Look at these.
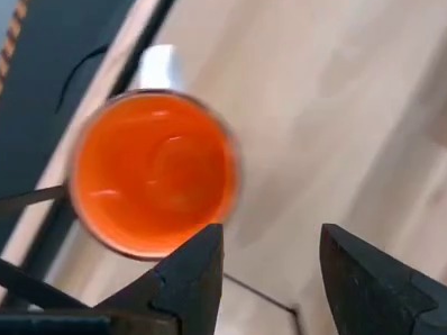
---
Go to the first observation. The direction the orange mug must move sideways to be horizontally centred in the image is right.
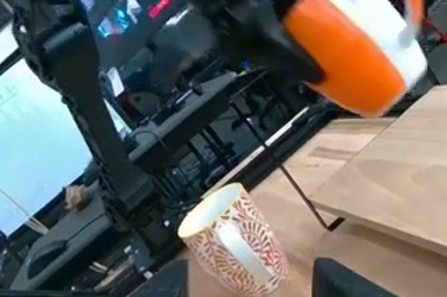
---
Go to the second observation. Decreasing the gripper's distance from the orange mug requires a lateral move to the right.
